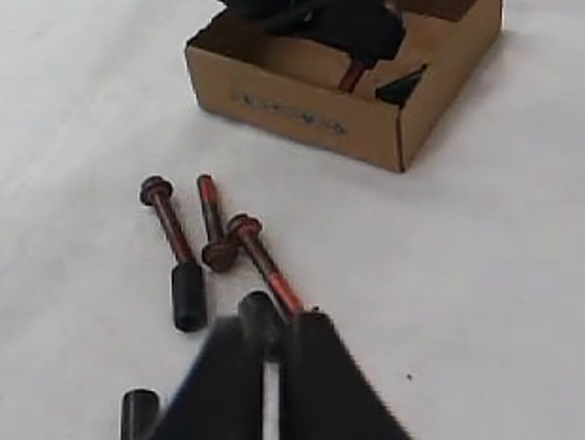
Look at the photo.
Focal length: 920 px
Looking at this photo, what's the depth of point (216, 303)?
~49.1 centimetres.
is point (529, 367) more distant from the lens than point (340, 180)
No.
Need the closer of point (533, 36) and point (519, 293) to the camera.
Point (519, 293).
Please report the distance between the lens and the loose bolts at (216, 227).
~51.5 centimetres.
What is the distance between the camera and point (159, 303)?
~49.6 centimetres.
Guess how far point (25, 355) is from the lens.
~48.6 centimetres.
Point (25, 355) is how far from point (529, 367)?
~25.2 centimetres.
